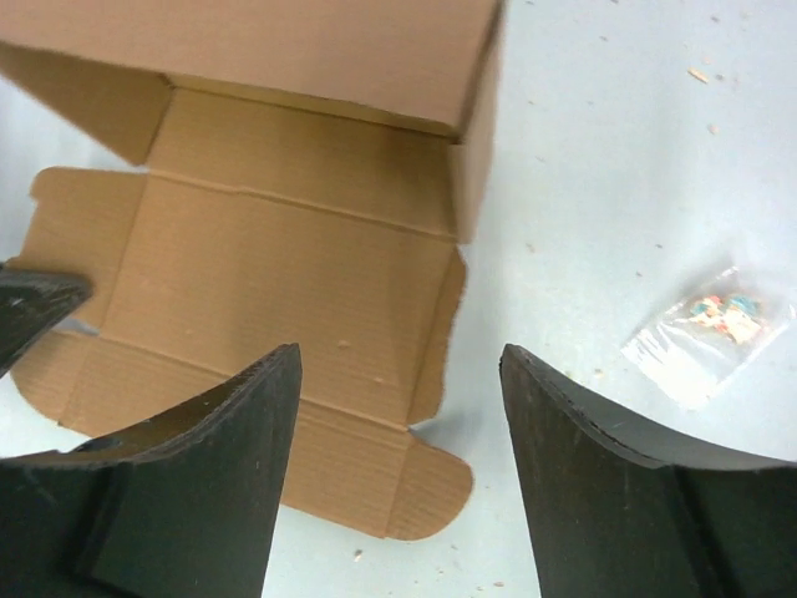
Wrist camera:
What is the distance that the fingertips are from the cardboard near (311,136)?
(A) 16.0 centimeters
(B) 10.1 centimeters
(C) 25.4 centimeters
A
